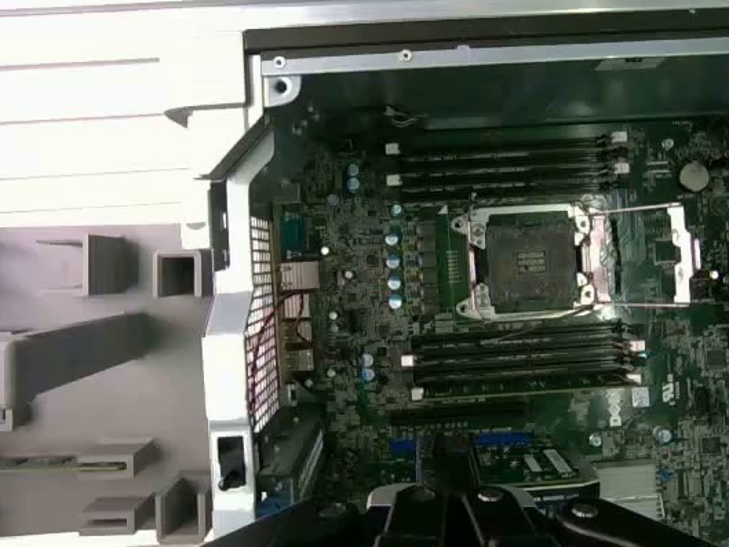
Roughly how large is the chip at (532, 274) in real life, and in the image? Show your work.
Real span ≈ 6.5 cm
Edge pixels: (529, 213), (534, 311)
Span in the image = √((534 - 529)² + (311 - 213)²) = 98 px
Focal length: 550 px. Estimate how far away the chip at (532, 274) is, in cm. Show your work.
Depth = focal length × real span / span in the image = 550 × 6.5 / 98 = 36.5 cm
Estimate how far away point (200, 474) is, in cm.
36.5
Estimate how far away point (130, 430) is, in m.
0.37
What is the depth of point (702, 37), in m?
0.22
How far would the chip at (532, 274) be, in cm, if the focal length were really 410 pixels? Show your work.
Depth = focal length × real span / span in the image = 410 × 6.5 / 98 = 27.2 cm
